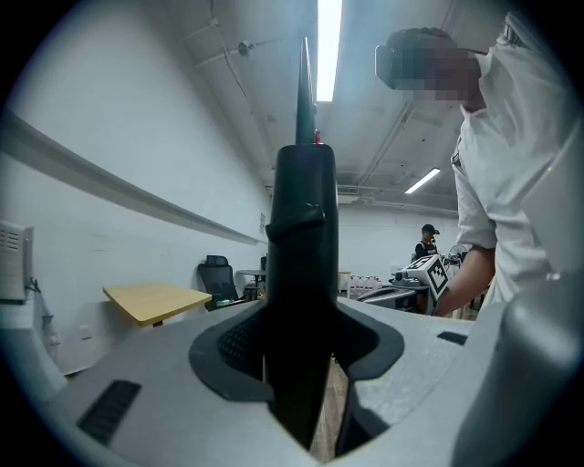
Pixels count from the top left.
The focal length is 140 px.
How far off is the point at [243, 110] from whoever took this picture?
1681 mm
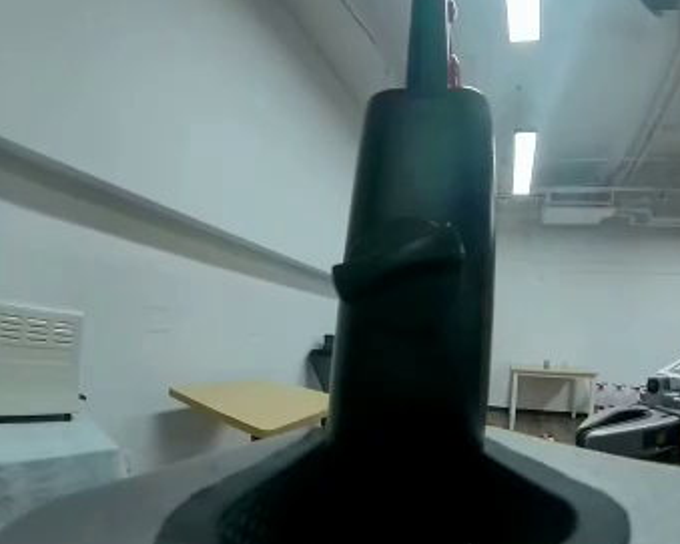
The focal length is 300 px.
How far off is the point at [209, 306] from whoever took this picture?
1612 mm
